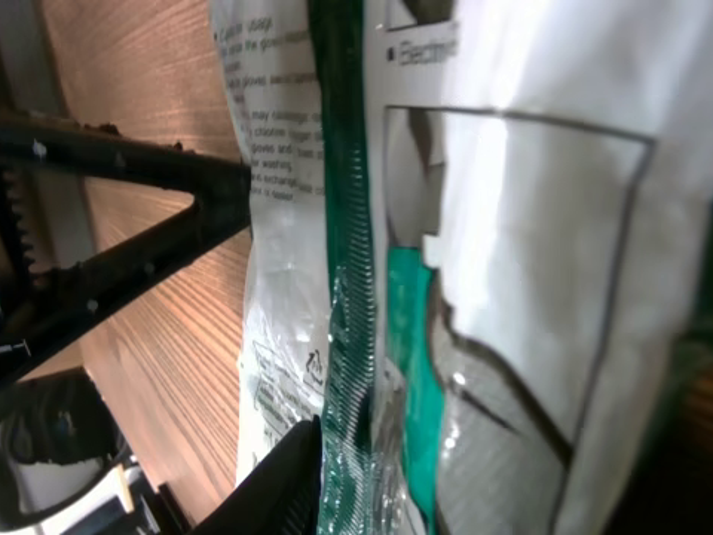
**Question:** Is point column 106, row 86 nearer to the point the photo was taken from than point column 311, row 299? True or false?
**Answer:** false

